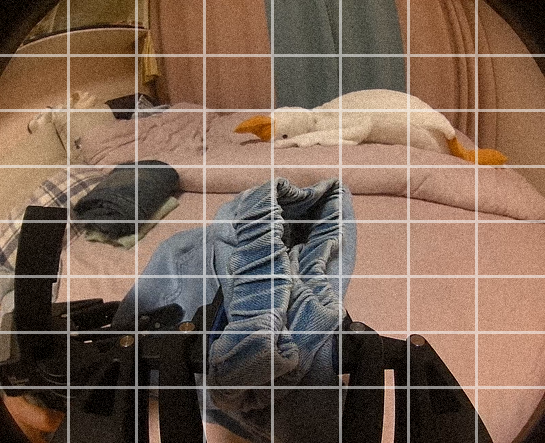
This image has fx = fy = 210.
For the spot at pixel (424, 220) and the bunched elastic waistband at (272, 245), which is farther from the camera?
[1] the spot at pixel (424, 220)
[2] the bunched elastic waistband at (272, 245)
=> 1
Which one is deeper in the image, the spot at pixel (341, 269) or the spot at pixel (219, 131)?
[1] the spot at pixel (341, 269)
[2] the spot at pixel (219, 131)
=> 2
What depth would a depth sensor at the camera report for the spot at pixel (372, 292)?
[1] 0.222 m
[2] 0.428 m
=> 1
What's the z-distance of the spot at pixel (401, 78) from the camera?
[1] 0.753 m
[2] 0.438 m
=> 1
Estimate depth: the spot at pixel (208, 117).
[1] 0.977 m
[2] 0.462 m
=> 1
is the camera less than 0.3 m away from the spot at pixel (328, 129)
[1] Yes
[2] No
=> 2
